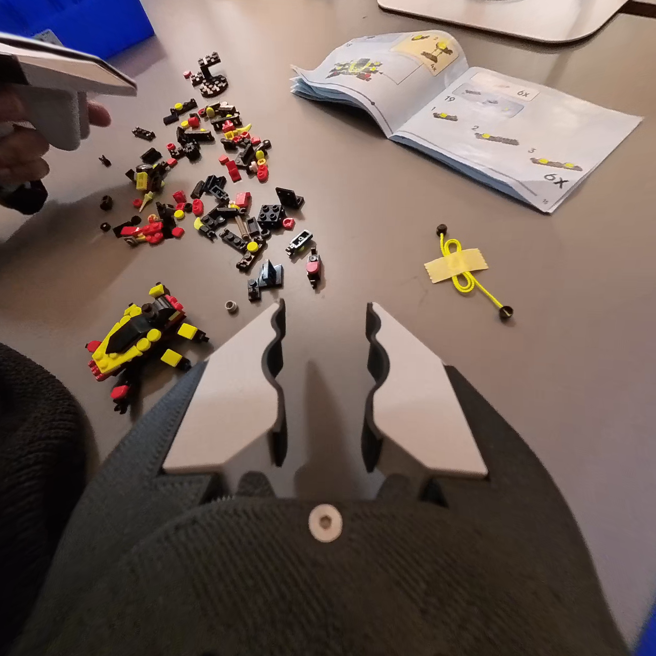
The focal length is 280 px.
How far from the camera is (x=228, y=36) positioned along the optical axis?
0.35 meters

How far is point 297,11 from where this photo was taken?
34.5cm

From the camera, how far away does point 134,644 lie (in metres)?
0.04

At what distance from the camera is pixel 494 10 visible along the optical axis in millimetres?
266

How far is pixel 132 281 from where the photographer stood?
220 mm

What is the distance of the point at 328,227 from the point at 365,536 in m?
0.19

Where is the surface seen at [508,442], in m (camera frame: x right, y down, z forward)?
(0.044, 0.028, 0.068)

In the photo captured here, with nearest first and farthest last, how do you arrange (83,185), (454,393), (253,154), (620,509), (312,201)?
(454,393) < (620,509) < (312,201) < (253,154) < (83,185)

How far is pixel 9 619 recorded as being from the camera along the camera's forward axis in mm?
130

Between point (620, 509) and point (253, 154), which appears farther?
point (253, 154)

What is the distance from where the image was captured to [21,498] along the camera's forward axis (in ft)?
0.46

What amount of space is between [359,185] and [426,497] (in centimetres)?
21.3

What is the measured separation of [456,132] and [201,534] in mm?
273

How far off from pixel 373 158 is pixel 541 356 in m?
0.18

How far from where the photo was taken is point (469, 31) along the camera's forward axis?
0.879 feet

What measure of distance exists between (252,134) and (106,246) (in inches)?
6.56

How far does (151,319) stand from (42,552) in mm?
129

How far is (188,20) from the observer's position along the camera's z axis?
393mm

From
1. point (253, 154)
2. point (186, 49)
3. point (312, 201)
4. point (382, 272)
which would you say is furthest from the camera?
point (186, 49)

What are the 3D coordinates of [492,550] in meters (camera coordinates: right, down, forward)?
(0.027, 0.037, 0.047)

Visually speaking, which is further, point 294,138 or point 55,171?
point 55,171

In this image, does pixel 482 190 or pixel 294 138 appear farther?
pixel 294 138

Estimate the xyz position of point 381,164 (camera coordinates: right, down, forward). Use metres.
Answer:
(0.042, -0.128, 0.221)
